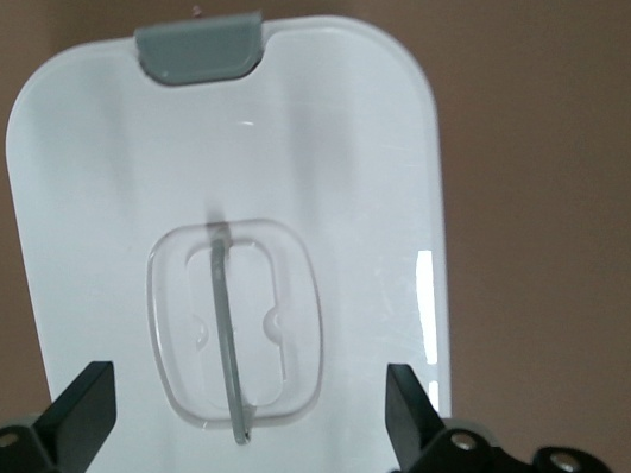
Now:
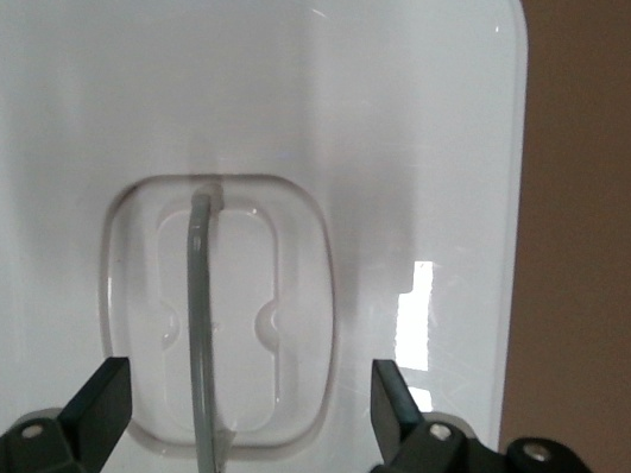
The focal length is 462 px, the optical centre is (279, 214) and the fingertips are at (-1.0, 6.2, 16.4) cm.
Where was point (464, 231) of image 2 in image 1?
[403, 245]
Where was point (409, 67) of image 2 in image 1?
[351, 137]
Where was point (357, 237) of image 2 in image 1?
[329, 257]
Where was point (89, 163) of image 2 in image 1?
[134, 221]
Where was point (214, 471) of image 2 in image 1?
[244, 431]
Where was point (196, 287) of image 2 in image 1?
[219, 302]
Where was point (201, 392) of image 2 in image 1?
[230, 378]
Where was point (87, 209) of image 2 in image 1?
[135, 253]
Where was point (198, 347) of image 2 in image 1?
[225, 346]
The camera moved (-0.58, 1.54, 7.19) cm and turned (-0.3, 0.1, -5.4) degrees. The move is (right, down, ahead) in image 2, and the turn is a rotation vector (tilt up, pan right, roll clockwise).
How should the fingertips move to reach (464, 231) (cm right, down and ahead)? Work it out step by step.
Same point in image 1: (403, 245)
Lens distortion: small
Without the rotation = (403, 245) rotated by (0.3, -0.1, 5.4) degrees = (399, 254)
Shift in x = 399 - 464 = -65 px
Pixels from centre = 399 - 279 = 120 px
Depth = (focal length · move right - pixels from centre · move ahead) / shift = (462 · (-0.58) - 120 · 7.19) / (-65) = (-267.96 - 862.8) / (-65) = -1130.76 / (-65) = 17.4 cm
Right of the camera = (x - centre x) · depth / focal length = (464 - 279) · 17.4 / 462 = 7.0 cm
Down from the camera = (y - centre y) · depth / focal length = (231 - 214) · 17.4 / 462 = 0.6 cm
From the fingertips = (right, down, depth) - fingertips = (7.0, 0.6, 17.4) - (-1.0, 6.2, 16.4) = (8.0, -5.6, 1.0) cm
Between the fingers? no
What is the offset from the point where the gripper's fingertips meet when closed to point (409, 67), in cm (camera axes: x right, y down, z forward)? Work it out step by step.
Same point in image 1: (351, 137)
Lens distortion: small
Without the rotation = (351, 137) rotated by (0.3, -0.1, 5.4) degrees = (357, 142)
Shift in y = 142 - 67 = 75 px
Pixels from centre = 142 - 214 = -72 px
Depth = (focal length · move down - pixels from centre · move ahead) / shift = (462 · 1.54 - (-72) · 7.19) / 75 = (711.48 - (-517.68)) / 75 = 1229.16 / 75 = 16.4 cm
Right of the camera = (x - centre x) · depth / focal length = (409 - 279) · 16.4 / 462 = 4.6 cm
Down from the camera = (y - centre y) · depth / focal length = (67 - 214) · 16.4 / 462 = -5.2 cm
From the fingertips = (right, down, depth) - fingertips = (4.6, -5.2, 16.4) - (-1.0, 6.2, 16.4) = (5.6, -11.4, 0.0) cm
Between the fingers? no
